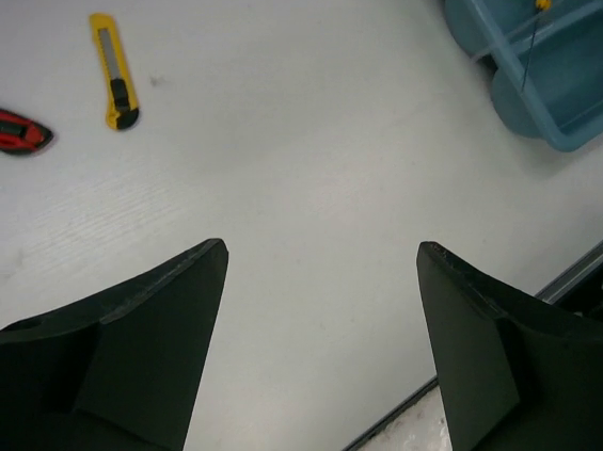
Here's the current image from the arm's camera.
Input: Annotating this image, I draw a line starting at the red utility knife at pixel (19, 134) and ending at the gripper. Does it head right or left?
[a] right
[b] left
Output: [a]
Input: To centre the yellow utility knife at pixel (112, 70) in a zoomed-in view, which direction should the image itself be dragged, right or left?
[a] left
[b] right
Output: [b]
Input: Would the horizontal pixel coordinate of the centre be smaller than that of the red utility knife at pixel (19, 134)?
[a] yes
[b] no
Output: [b]
